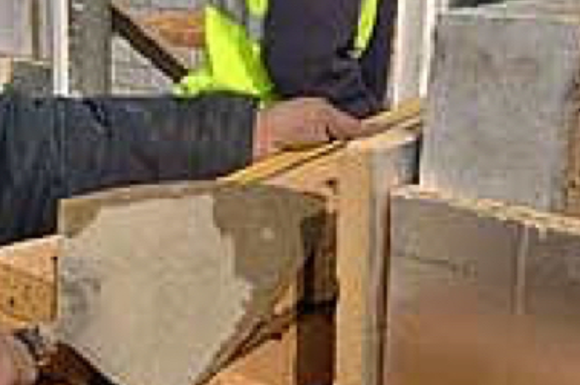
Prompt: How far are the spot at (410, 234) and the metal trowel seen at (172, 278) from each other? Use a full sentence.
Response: The distance separating the spot at (410, 234) and the metal trowel seen at (172, 278) is roughly 0.126 m.

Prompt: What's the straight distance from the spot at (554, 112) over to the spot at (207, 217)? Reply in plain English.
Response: Straight-line distance, the spot at (554, 112) to the spot at (207, 217): 0.181 m.

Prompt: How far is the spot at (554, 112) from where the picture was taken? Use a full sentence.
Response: Looking through the camera, the spot at (554, 112) is about 0.799 m away.

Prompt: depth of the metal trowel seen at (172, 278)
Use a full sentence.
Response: Seen from the camera, the metal trowel seen at (172, 278) lies at a depth of 0.824 m.

